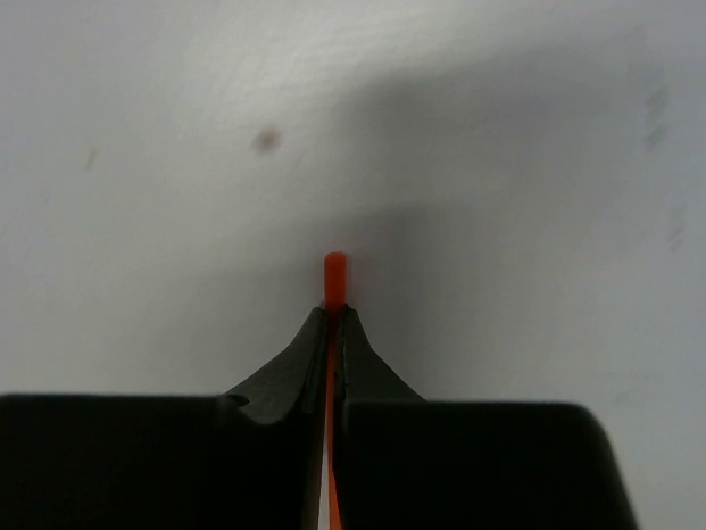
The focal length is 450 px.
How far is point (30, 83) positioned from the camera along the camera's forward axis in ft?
0.429

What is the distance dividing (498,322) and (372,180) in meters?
0.064

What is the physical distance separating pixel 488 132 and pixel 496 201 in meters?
0.021

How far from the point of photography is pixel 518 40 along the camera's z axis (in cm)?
12.0

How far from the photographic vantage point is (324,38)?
0.123 meters

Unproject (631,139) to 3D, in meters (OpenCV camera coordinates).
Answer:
(0.080, -0.036, 0.127)

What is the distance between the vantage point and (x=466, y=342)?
0.152 metres

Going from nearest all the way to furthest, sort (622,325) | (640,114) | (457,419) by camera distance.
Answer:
(457,419)
(640,114)
(622,325)

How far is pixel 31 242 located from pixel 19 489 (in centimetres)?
14.7

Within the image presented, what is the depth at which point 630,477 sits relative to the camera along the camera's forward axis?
0.168 meters

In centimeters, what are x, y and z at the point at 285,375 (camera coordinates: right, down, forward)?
(-1.3, 2.2, 8.9)

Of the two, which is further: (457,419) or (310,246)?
(310,246)

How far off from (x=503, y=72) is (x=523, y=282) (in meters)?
0.064

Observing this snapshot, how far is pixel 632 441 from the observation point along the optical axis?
0.533 ft

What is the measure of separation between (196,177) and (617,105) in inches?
4.93

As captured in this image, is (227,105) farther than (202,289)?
No

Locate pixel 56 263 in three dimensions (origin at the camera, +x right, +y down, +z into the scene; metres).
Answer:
(-0.101, -0.001, 0.150)

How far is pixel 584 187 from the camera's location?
132 mm

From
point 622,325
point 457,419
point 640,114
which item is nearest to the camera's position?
point 457,419

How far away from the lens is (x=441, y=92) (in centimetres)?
12.6

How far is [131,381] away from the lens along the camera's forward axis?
0.165 metres

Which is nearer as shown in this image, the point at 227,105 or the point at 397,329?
the point at 227,105

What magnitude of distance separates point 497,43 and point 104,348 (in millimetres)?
163
